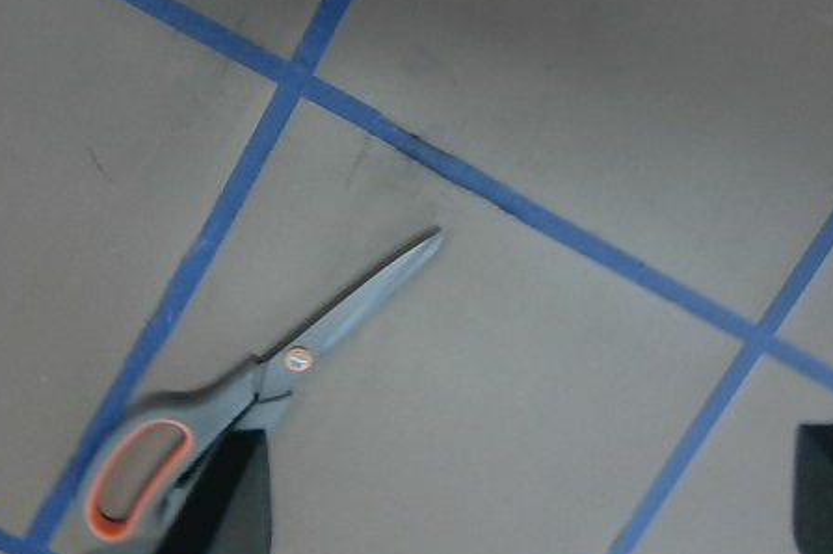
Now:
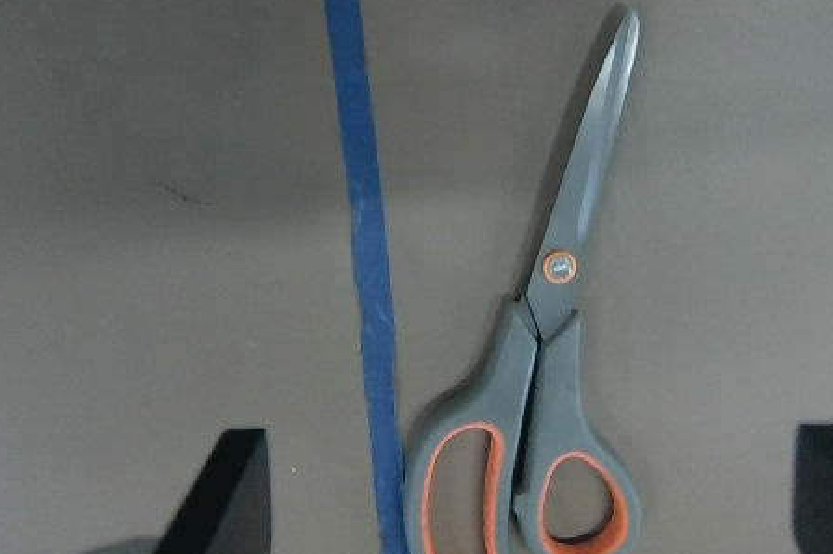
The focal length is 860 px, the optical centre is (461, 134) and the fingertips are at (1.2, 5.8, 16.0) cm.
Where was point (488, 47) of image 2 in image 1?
[343, 199]
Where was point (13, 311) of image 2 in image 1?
out of view
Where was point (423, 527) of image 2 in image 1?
[101, 470]
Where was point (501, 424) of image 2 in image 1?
[196, 435]
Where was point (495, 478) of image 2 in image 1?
[169, 468]
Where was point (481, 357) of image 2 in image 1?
[214, 383]
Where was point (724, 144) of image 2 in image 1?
[447, 347]
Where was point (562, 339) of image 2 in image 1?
[271, 405]
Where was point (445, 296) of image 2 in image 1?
[217, 331]
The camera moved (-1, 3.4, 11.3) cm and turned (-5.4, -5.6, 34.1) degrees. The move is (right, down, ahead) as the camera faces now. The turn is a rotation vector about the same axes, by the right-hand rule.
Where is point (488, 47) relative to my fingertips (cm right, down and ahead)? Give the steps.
In image 1: (343, 199)
Lens distortion: small
Without the rotation = (343, 199) rotated by (5.4, 5.6, -34.1) degrees = (456, 152)
Parallax in y = 152 - 47 = 105 px
Pixels from centre = 152 - 134 = 18 px
Depth = (focal length * move down - pixels from centre * move ahead) / parallax = (860 * 3.4 - 18 * 11.3) / 105 = (2924 - 203.4) / 105 = 2720.6 / 105 = 25.9 cm
Right of the camera = (x - centre x) * depth / focal length = (488 - 461) * 25.9 / 860 = 0.8 cm
Down from the camera = (y - centre y) * depth / focal length = (47 - 134) * 25.9 / 860 = -2.6 cm
From the fingertips = (right, down, depth) - fingertips = (0.8, -2.6, 25.9) - (1.2, 5.8, 16.0) = (-0.4, -8.4, 9.9) cm
Would the fingertips close on that exact spot? no
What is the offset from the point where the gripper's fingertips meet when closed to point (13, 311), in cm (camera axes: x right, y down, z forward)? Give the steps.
In image 1: out of view, so can't triangulate
Depth ≈ 25.6 cm
Right of the camera = (x - centre x) * depth / focal length = (13 - 461) * 25.6 / 860 = -13.3 cm
Down from the camera = (y - centre y) * depth / focal length = (311 - 134) * 25.6 / 860 = 5.3 cm
From the fingertips = (right, down, depth) - fingertips = (-13.3, 5.3, 25.6) - (1.2, 5.8, 16.0) = (-14.5, -0.5, 9.6) cm
Would the fingertips close on that exact spot? no
